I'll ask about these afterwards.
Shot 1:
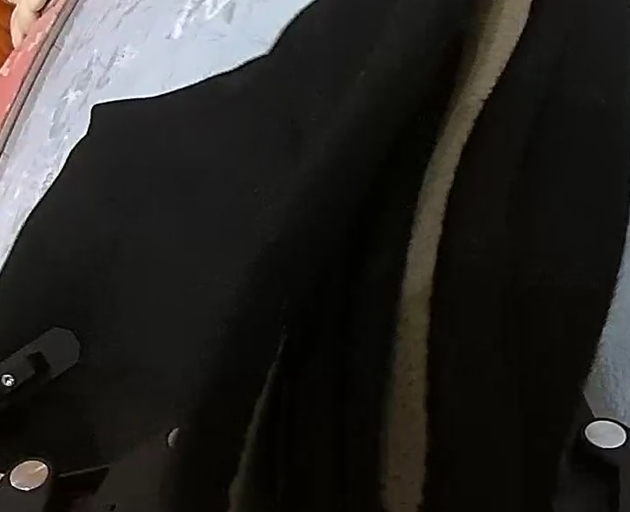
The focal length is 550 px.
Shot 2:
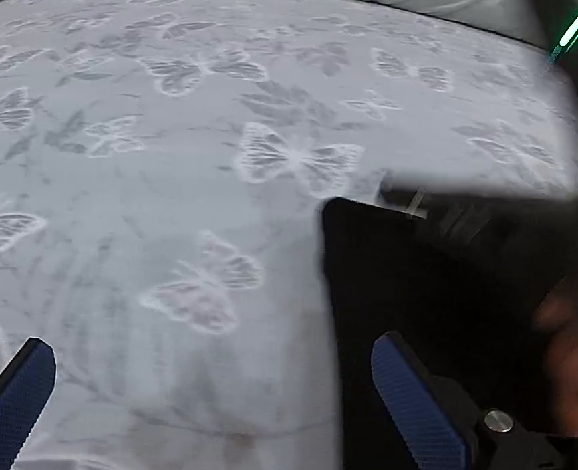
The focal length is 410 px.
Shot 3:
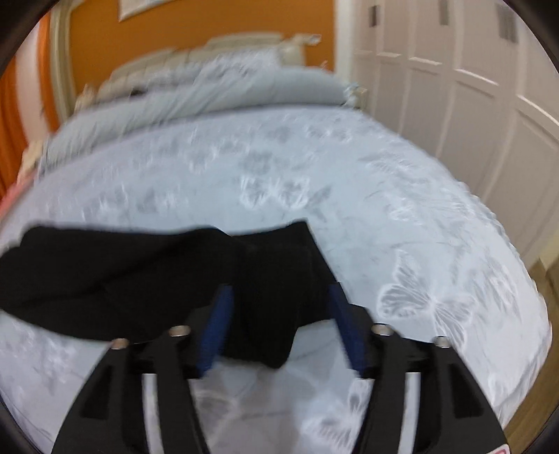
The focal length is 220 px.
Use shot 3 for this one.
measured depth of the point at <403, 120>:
1167 millimeters.
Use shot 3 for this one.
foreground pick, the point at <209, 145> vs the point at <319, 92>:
The point at <209, 145>.
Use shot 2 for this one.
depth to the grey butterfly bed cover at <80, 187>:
296 millimeters.
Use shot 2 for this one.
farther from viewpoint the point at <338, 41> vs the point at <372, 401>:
The point at <338, 41>.
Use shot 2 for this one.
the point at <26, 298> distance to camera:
220 millimeters.
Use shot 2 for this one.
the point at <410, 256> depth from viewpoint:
272 millimeters.
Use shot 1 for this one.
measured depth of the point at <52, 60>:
1785 millimeters.
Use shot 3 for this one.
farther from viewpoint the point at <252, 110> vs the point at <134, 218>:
The point at <252, 110>.
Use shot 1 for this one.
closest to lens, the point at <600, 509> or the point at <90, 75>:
The point at <600, 509>.
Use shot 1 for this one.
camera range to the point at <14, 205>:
686 millimeters.
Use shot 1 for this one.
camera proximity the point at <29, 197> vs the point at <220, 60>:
The point at <220, 60>.
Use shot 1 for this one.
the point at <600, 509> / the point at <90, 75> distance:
722 millimeters.
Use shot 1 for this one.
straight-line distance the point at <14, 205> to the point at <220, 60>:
493 millimeters.
